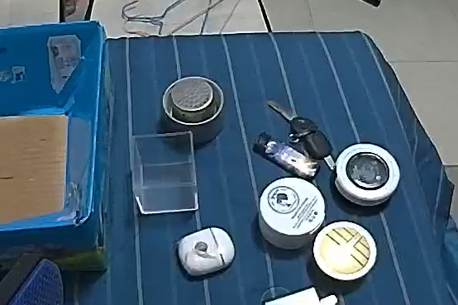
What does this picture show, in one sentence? It shows an assortment of small containers and everyday items on a blue striped cloth, next to a blue box.
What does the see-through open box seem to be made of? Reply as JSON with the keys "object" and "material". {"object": "see-through open box", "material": "clear plastic"}
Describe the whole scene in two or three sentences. A table covered with a striped blue cloth holds several small items, including round containers, a clear open box, a white case, a lighter-like object and a key. A blue box with a piece of brown cardboard in it stands on the left. Pale floor tiles can be seen beyond the table.
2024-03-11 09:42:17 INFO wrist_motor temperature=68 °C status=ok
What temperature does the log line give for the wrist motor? 68 °C
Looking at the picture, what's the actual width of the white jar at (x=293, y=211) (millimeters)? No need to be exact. 69 millimeters
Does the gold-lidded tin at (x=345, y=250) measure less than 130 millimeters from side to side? yes
